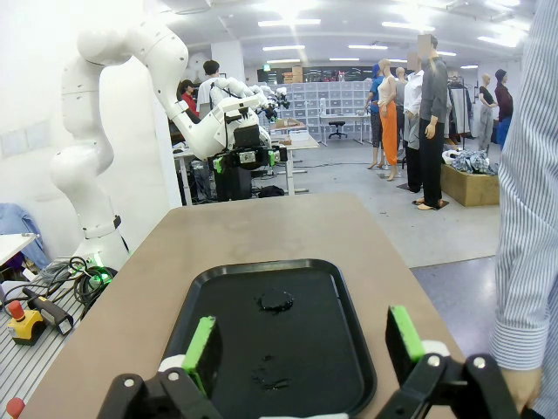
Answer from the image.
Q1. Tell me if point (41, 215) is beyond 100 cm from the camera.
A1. yes

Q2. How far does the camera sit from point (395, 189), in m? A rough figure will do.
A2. The camera is 3.89 m from point (395, 189).

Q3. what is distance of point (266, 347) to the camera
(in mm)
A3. It's about 385 mm away.

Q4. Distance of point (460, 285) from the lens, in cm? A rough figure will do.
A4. The camera is 191 cm from point (460, 285).

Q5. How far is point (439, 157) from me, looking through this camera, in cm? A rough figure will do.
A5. About 300 cm.

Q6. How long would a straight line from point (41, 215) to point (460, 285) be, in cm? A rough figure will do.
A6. 313 cm

